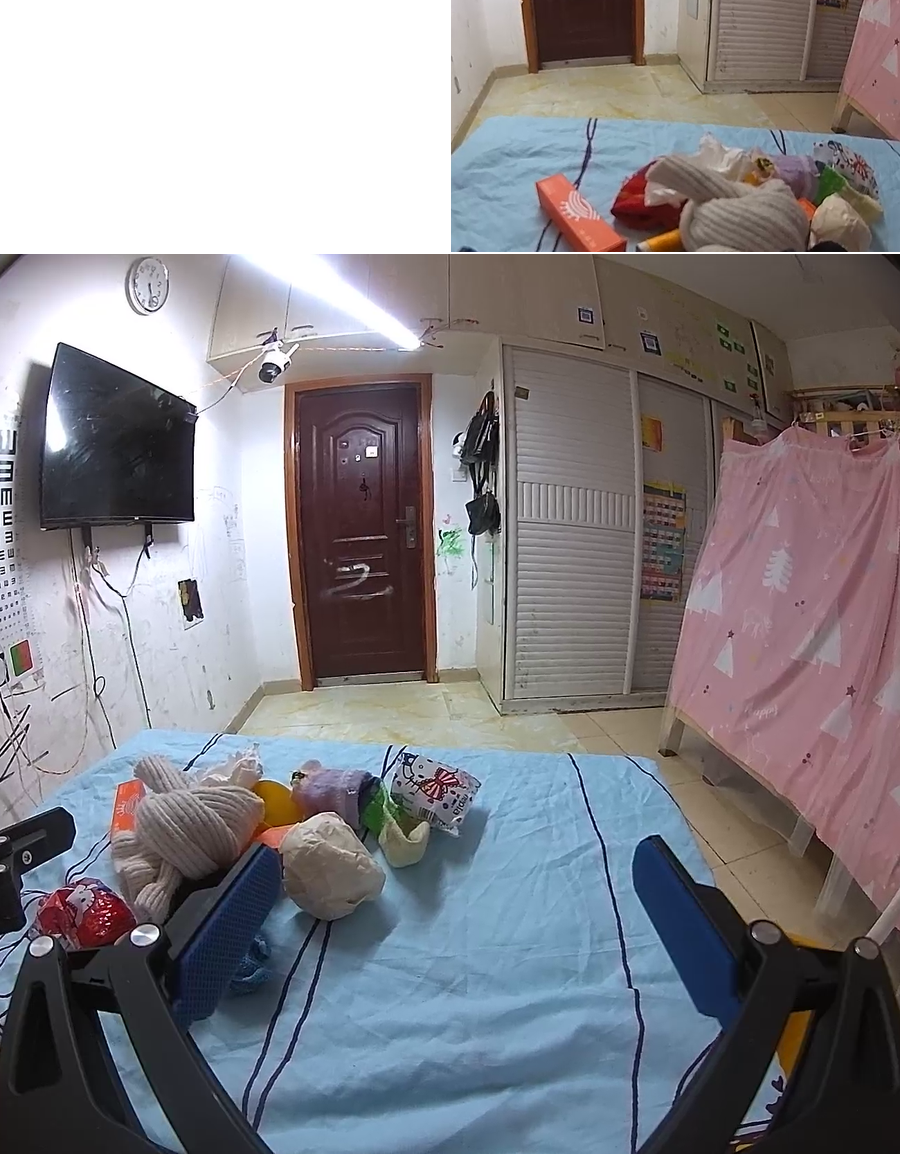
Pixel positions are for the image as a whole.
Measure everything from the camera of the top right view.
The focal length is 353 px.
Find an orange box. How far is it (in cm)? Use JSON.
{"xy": [579, 224], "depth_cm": 23.5}
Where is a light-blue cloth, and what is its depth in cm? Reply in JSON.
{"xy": [485, 210], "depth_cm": 27.8}
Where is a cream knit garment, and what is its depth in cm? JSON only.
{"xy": [742, 238], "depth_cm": 16.2}
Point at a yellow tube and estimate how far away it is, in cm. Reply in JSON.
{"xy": [659, 247], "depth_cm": 22.6}
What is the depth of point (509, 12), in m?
2.346
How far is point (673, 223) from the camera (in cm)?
24.8
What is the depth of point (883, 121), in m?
1.426
